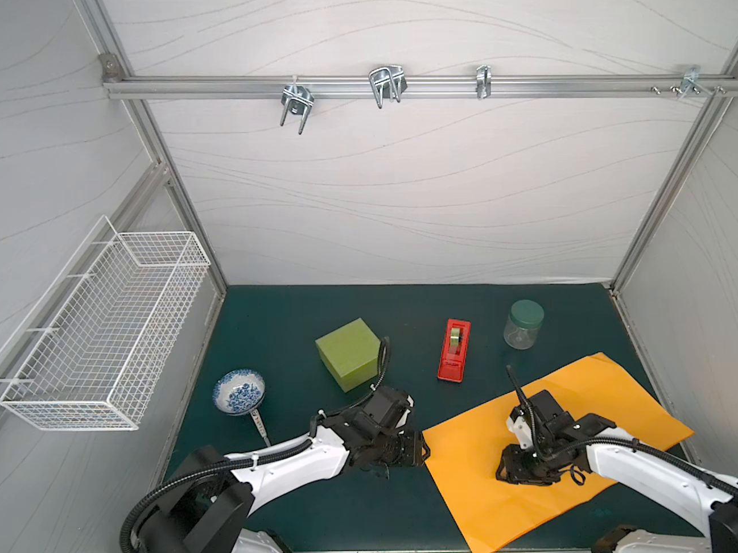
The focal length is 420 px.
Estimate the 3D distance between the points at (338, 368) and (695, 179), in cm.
94.3
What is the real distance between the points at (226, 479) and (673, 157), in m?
1.15
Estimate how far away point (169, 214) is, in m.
1.01
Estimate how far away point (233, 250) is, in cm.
118.6
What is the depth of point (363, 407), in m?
0.69
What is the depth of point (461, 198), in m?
1.03
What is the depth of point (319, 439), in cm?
59.2
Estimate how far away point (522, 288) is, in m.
1.26
